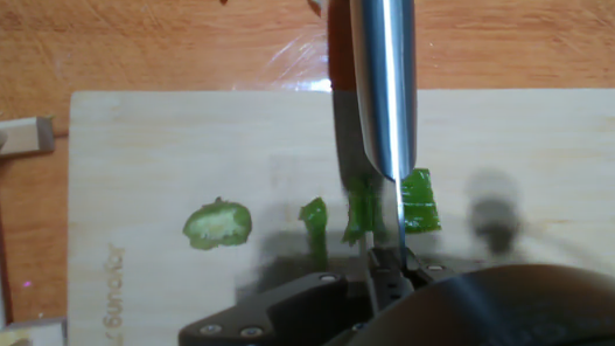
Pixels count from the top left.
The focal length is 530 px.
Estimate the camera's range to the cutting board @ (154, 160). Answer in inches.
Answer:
Estimated at 12 in.
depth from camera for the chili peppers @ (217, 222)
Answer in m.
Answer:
0.29 m from the camera.
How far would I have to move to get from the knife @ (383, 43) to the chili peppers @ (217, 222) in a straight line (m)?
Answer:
That's roughly 0.15 m.
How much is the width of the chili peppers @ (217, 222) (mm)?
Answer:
The chili peppers @ (217, 222): about 24 mm.
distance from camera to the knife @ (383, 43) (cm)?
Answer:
I'd say 18 cm.
